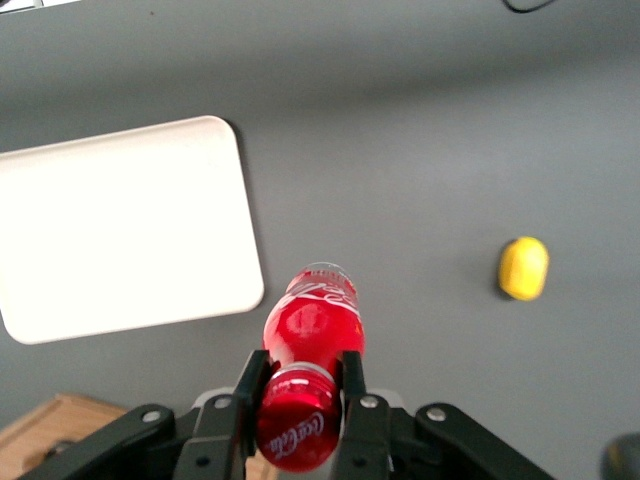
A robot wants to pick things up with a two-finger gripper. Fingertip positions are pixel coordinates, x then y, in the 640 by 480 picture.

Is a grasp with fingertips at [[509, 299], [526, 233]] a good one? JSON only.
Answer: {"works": true}

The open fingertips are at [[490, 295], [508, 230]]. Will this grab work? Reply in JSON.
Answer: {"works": false, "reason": "slips"}

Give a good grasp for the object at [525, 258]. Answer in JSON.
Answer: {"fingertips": [[513, 300], [522, 233]]}

